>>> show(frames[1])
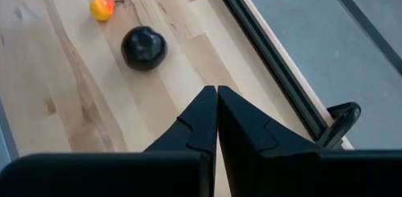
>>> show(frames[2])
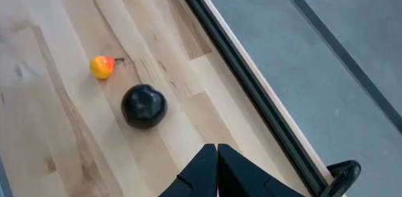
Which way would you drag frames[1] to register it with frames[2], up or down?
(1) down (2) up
1
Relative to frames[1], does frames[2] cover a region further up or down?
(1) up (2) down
1
